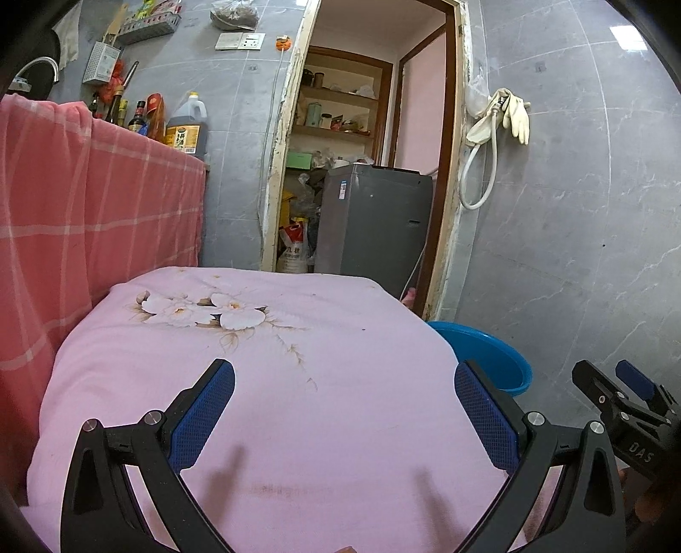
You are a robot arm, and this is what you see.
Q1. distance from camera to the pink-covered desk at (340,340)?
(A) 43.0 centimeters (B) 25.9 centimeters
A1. (B)

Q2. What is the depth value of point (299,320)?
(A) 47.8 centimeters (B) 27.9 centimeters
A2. (B)

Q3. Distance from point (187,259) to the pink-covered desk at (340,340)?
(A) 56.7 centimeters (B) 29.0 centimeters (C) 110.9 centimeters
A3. (A)

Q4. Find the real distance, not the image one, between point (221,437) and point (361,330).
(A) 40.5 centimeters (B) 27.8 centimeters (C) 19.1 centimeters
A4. (C)

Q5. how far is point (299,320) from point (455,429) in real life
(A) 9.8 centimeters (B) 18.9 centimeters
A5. (B)

